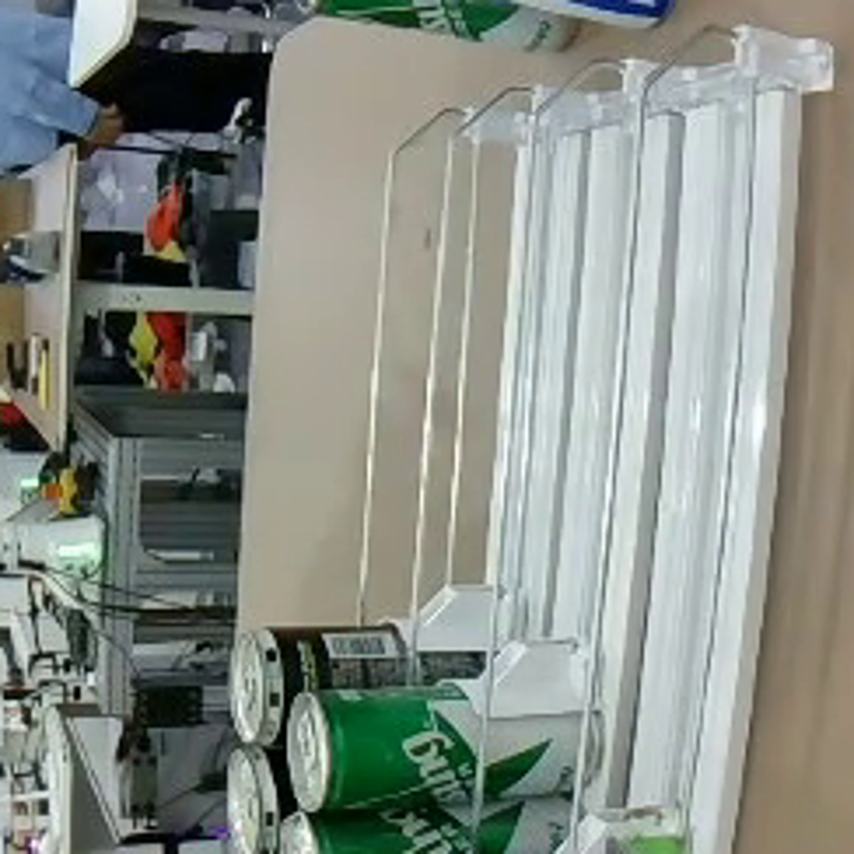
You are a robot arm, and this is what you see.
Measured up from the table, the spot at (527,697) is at 4.4 centimetres.
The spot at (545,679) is 3.5 centimetres above the table.
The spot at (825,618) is 0.0 centimetres above the table.
